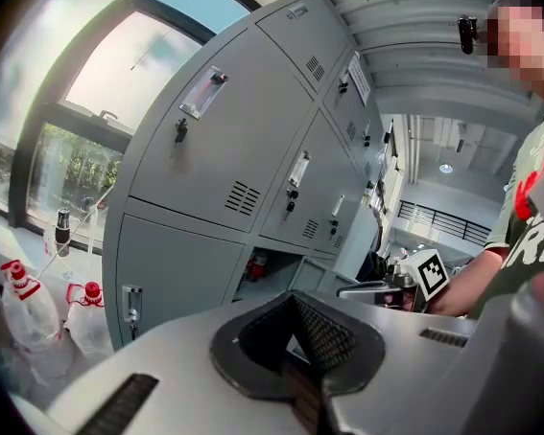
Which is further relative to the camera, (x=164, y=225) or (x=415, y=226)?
(x=415, y=226)

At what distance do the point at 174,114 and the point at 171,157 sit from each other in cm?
7.5

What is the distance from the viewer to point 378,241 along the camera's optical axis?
2.33m

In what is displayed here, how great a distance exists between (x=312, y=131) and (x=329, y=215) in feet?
1.09

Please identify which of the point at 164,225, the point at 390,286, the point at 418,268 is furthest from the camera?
the point at 164,225

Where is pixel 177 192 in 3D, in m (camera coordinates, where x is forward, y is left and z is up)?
(0.242, 0.171, 0.047)

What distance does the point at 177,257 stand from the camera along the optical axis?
0.27 meters

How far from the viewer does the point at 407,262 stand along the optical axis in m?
0.19

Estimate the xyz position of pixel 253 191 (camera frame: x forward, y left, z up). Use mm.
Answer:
(336, 43, 62)

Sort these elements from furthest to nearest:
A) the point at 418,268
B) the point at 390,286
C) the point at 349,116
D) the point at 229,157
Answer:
the point at 349,116, the point at 229,157, the point at 390,286, the point at 418,268

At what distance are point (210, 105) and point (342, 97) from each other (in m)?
0.48

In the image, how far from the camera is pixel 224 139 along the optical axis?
26.1cm

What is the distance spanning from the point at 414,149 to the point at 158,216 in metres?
7.13

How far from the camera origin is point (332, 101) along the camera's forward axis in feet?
1.29

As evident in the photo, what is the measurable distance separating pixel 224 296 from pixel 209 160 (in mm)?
343

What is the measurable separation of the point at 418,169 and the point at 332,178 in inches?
301.40

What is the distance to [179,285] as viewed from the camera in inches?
11.15

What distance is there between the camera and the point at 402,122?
117.96 inches

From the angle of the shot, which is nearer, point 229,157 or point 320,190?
point 229,157

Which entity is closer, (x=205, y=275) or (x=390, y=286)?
(x=390, y=286)

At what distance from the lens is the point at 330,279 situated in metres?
0.49

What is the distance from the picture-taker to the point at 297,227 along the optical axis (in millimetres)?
468

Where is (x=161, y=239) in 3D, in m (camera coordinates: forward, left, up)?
(0.242, 0.210, -0.039)
